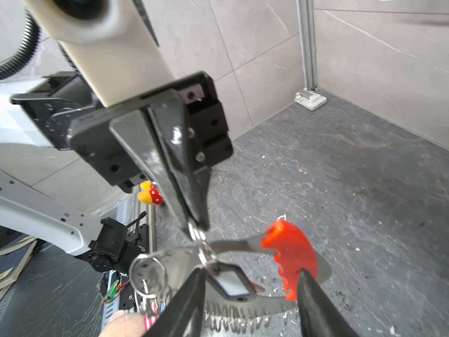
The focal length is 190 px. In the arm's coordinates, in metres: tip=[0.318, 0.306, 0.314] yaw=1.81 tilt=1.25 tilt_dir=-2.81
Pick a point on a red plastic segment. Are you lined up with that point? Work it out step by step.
Red plastic segment: pixel (296, 260)
Where the gripper would land, going straight down: (260, 290)
Error right in the picture ~ 0.024 m
Error up in the picture ~ 0.015 m
Picture right, in the arm's axes = (cos(yaw), sin(yaw)) = (cos(1.81), sin(1.81)) = (-0.237, 0.972)
Picture up, in the arm's axes = (-sin(yaw), cos(yaw)) = (-0.972, -0.237)
Move = error right * picture right + error up * picture up = 0.024 * (-0.237, 0.972) + 0.015 * (-0.972, -0.237) = (-0.020, 0.020) m
New position = tip + move = (0.318, 0.306) + (-0.020, 0.020) = (0.298, 0.326) m
Length of the move = sqrt((-0.020)**2 + 0.020**2) = 0.028 m
Lined up (within 0.02 m)? 0.028 >= 0.02, so no
